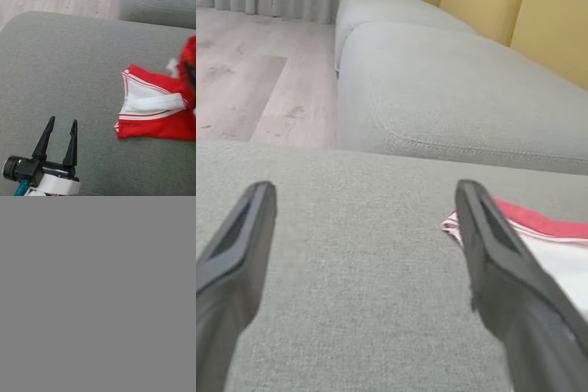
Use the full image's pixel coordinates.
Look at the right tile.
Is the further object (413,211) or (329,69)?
(329,69)

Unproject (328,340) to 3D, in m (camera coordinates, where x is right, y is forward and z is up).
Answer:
(-0.034, 0.243, -0.076)

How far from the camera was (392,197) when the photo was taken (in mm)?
384

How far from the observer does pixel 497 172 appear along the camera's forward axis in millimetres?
487

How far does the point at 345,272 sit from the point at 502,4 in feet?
5.484

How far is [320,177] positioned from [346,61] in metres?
1.008

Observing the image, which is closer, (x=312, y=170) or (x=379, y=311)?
(x=379, y=311)

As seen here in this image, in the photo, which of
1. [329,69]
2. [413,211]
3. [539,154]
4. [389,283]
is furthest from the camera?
[329,69]

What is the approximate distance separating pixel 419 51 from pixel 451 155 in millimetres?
538

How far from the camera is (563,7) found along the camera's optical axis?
1310mm

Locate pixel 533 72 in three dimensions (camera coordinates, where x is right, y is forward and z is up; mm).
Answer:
(348, 1114, 307)

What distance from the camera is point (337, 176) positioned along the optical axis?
0.411 metres

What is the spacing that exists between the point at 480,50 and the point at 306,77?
102.3cm

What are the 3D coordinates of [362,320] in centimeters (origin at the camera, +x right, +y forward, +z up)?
(-1.7, 25.7, -7.0)

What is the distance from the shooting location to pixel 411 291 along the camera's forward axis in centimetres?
28.5

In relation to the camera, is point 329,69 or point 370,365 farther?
point 329,69

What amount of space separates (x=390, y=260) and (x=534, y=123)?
503mm

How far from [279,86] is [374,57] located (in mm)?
926

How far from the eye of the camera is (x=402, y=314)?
0.266 m

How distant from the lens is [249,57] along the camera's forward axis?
7.201 ft

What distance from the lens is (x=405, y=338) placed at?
251 mm

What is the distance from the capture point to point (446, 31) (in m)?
1.549

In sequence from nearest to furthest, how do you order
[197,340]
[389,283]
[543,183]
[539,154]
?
[197,340]
[389,283]
[543,183]
[539,154]
